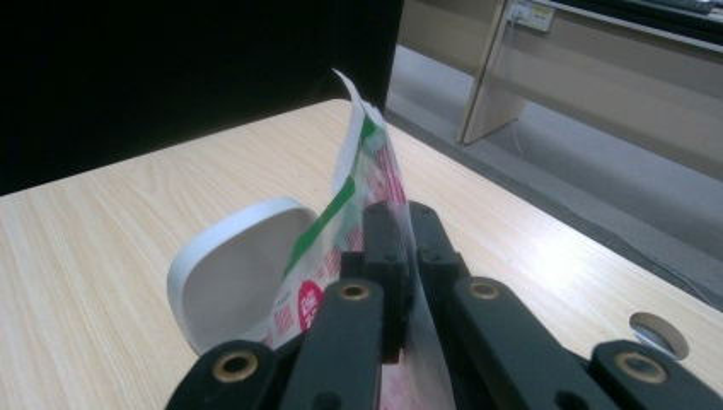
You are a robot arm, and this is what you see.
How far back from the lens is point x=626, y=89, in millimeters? approximately 1340 mm
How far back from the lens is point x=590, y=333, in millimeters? approximately 338 mm
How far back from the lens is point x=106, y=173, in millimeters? approximately 434 mm
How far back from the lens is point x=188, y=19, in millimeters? approximately 767 mm
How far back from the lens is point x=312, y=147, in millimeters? approximately 522 mm
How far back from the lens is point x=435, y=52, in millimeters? approximately 1763 mm
